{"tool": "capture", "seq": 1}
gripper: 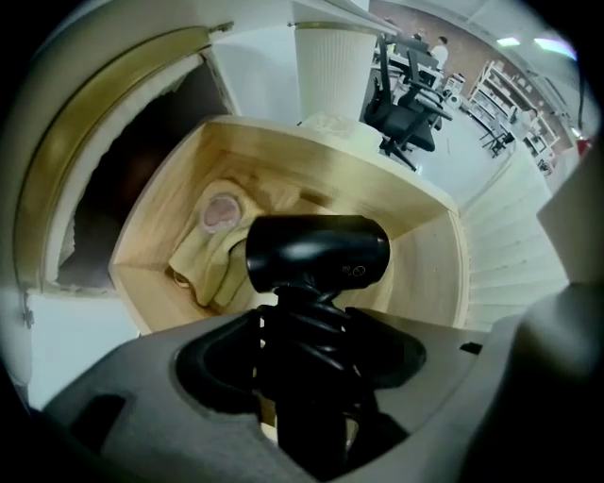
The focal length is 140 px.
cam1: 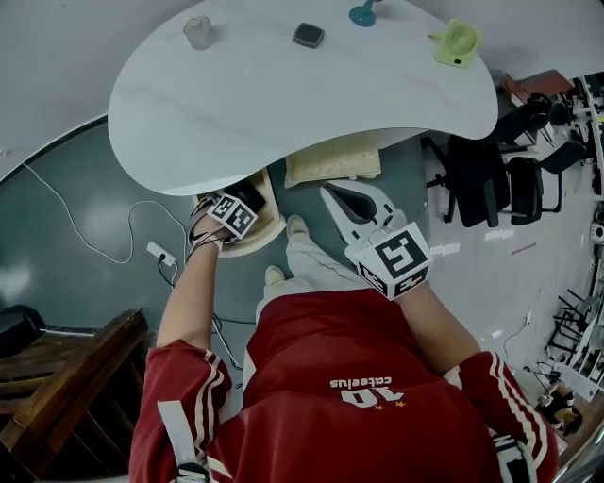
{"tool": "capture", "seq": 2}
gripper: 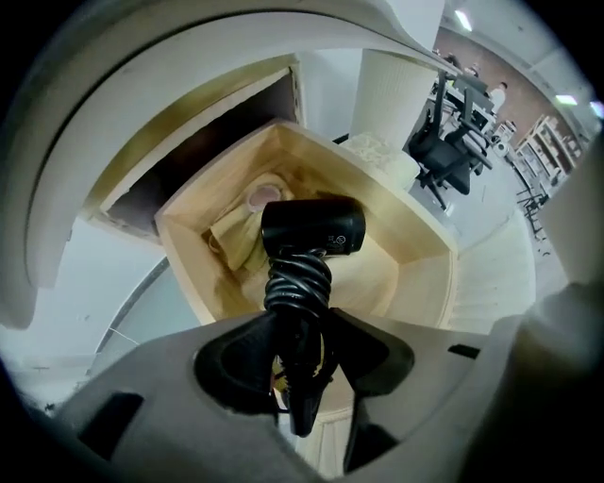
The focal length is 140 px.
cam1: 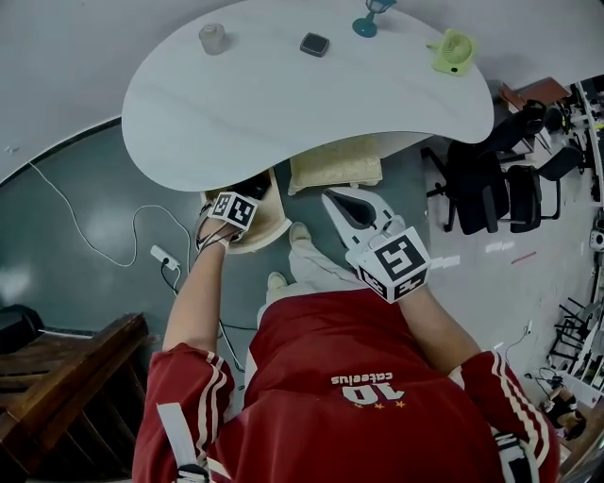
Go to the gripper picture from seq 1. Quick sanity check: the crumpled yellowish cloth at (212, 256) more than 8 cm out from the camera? Yep
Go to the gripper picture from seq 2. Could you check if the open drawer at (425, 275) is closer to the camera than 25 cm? Yep
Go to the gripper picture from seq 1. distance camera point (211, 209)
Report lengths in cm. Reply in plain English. 17.8 cm from the camera.
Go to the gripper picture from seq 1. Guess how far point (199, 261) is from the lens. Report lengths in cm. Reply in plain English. About 16.5 cm from the camera.
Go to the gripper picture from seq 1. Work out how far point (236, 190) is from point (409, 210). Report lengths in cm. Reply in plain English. Roughly 21.4 cm.
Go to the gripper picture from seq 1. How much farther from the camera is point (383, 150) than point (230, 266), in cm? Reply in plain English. By about 85.9 cm.
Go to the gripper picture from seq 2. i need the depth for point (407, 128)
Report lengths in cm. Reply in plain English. About 41.5 cm.
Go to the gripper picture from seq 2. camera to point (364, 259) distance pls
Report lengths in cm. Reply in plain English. I'd say 20.1 cm.
